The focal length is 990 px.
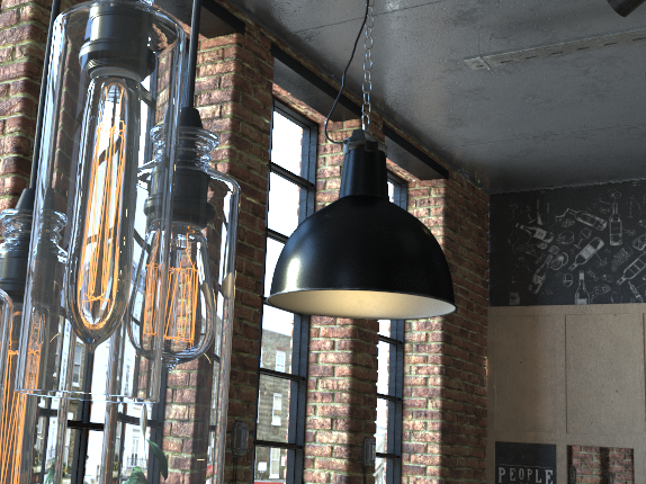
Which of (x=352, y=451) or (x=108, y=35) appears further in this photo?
(x=352, y=451)

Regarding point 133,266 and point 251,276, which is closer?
point 133,266

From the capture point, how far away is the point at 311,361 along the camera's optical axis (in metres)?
5.14

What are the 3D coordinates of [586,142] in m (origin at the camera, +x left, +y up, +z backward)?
(-1.49, 0.57, -5.98)

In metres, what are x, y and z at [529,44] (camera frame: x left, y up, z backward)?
(-0.91, 0.89, -4.65)

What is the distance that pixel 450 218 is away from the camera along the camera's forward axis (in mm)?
6412

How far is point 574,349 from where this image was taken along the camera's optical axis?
6.60 meters

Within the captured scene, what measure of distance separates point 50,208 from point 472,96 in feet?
16.1

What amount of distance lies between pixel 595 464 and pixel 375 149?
4.13 metres

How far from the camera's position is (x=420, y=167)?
20.2 feet

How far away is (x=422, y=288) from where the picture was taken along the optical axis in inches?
105

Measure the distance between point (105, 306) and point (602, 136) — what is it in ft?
18.6

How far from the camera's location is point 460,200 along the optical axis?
658cm

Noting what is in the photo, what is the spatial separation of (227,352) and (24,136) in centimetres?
261

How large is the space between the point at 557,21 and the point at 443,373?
2.45 metres

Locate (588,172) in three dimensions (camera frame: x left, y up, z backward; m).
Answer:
(-1.64, 0.44, -6.57)

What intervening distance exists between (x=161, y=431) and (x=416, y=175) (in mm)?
5784

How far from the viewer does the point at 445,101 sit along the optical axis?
17.7 ft

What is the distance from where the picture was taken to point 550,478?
21.3 ft

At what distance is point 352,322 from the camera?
509 centimetres

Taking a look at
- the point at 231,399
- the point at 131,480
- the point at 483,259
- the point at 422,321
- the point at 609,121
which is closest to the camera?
the point at 131,480

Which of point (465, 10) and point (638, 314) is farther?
point (638, 314)

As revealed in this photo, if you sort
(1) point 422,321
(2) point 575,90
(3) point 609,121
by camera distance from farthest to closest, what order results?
(1) point 422,321, (3) point 609,121, (2) point 575,90
